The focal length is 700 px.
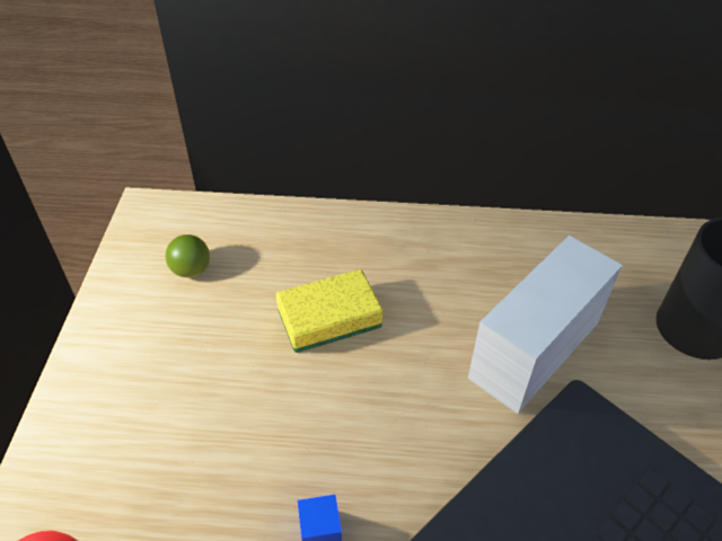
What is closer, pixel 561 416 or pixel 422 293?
pixel 561 416

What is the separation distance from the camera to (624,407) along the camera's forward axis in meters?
0.60

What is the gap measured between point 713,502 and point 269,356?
1.237ft

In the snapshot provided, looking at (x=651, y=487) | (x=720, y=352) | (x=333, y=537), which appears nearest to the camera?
(x=333, y=537)

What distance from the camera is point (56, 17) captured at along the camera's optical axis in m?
2.27

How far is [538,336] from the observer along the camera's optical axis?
1.803 ft

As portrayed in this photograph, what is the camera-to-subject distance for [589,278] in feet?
1.94

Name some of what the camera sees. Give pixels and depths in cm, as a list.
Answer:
- ball [187,256]: 66.5 cm
- block [542,322]: 55.9 cm
- sponge [328,310]: 63.5 cm

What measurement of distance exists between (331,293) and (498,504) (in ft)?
0.77

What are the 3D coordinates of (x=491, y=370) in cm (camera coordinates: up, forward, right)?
(-8.3, 58.6, 10.9)

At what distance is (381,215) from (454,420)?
0.840 ft

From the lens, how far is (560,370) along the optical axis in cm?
62.6

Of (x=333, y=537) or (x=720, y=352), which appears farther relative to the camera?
(x=720, y=352)

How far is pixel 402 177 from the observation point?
1049mm

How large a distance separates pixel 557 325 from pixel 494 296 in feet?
0.42

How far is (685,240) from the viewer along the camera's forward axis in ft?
2.41

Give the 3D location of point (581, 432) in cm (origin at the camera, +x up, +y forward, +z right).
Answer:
(-13.2, 57.1, 17.9)

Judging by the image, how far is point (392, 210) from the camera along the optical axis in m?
0.76
